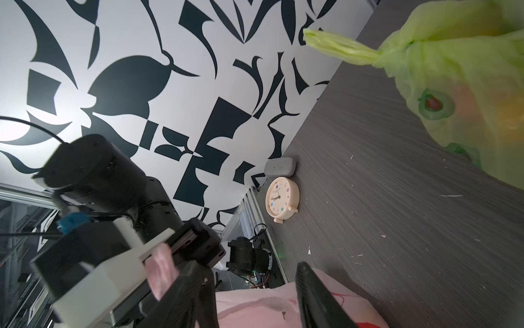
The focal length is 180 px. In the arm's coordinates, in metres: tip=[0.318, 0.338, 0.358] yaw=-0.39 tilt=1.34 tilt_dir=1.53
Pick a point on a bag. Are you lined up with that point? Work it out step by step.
Bag: pixel (452, 58)
Spot straight below the gripper: (464, 310)
Offset right in the image ≈ 0.139 m (as if seen from straight overhead; perspective puts the point's pixel left of the landing spot)
Offset up in the image ≈ 0.187 m
Image right, in the arm's axes = (cos(yaw), sin(yaw)) = (cos(-0.39), sin(-0.39)) = (0.925, -0.380)
Image up, in the arm's axes = (-sin(yaw), cos(yaw)) = (0.380, 0.925)
Move = offset right · image right + offset up · image up = 0.139 · (0.925, -0.380) + 0.187 · (0.380, 0.925) = (0.200, 0.120) m
New position = tip + move = (0.318, 0.338) + (0.200, 0.120) = (0.518, 0.458) m
Distance to move = √(0.200² + 0.120²) = 0.233 m
Lined up (within 0.02 m)? 0.233 ≥ 0.02, so no
